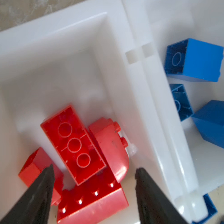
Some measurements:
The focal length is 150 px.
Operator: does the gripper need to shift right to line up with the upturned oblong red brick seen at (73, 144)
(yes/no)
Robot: no
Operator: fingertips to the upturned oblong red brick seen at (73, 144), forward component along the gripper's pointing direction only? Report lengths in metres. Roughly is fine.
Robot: roughly 0.04 m
